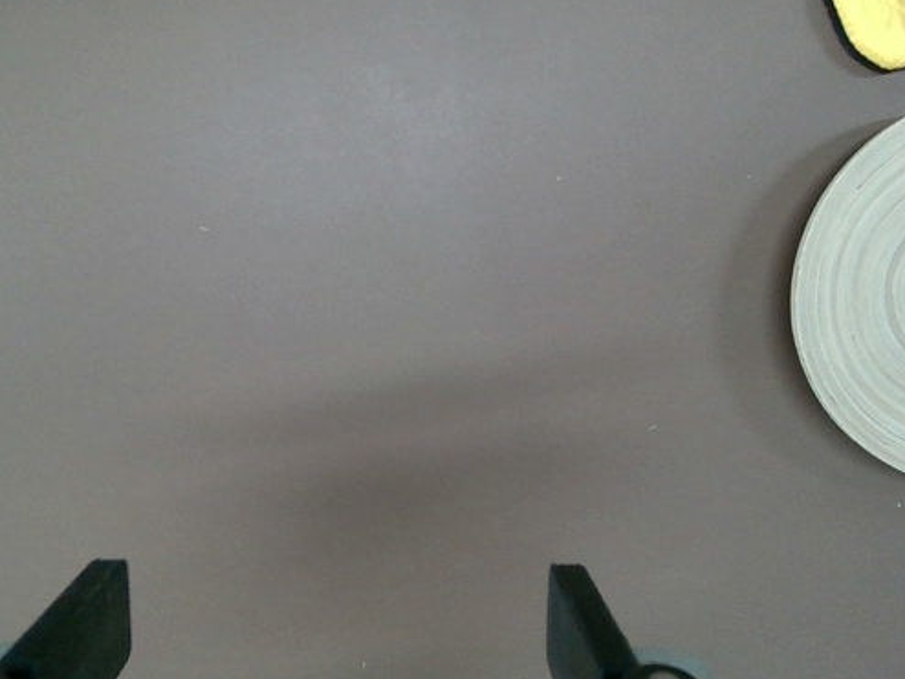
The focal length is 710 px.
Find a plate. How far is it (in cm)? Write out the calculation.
Pixel: (880, 275)
Endpoints: (879, 134), (879, 458)
Span in the image = 458 - 134 = 324 px
Physical span ≈ 24.7 cm
Distance = focal length · physical span / span in the image = 710 · 24.7 / 324 = 54.1 cm
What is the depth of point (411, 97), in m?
0.546
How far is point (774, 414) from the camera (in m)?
0.565
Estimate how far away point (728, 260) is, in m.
0.553
